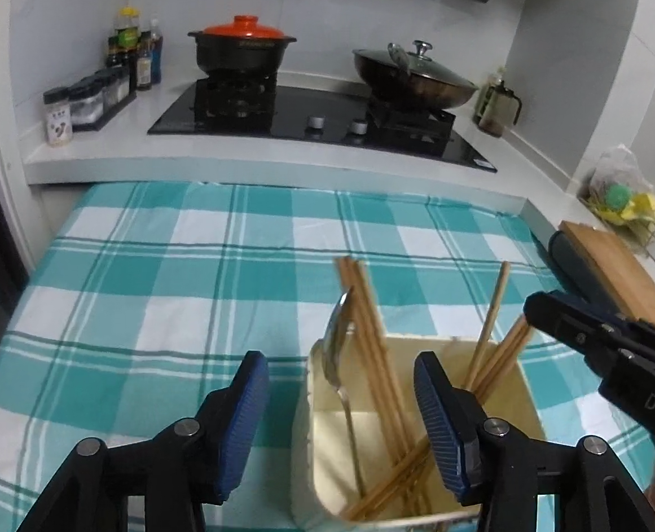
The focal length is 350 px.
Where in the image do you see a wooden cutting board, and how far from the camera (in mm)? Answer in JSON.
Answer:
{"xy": [618, 270], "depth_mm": 465}

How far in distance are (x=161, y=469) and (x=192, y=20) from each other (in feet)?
3.61

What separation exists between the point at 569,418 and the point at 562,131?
30.99 inches

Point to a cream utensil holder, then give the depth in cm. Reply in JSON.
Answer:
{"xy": [311, 453], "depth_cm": 16.1}

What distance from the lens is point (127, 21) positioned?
64.9cm

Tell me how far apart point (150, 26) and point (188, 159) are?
0.60m

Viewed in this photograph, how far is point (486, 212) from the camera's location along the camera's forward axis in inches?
25.54

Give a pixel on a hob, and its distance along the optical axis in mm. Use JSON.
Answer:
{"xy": [313, 123], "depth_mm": 641}

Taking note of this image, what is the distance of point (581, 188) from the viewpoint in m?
0.74

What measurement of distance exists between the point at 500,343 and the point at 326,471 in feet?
0.57

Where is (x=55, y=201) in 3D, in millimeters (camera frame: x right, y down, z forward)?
(-527, -127, 515)

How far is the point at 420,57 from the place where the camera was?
71.6 centimetres

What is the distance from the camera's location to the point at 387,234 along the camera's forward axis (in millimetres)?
533

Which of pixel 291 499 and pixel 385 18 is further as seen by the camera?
pixel 385 18

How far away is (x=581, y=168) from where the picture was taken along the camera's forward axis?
70.5 cm

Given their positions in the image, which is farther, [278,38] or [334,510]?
[278,38]

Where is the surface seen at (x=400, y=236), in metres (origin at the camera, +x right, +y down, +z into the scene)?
(0.114, -0.047, 0.537)

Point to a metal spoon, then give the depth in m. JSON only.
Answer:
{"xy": [339, 343], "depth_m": 0.211}

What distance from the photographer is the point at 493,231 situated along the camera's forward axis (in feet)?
1.99

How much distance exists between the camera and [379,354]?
0.672 feet

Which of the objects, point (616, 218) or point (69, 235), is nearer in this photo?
point (69, 235)

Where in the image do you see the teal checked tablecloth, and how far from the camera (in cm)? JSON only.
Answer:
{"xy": [172, 293], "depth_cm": 37.3}
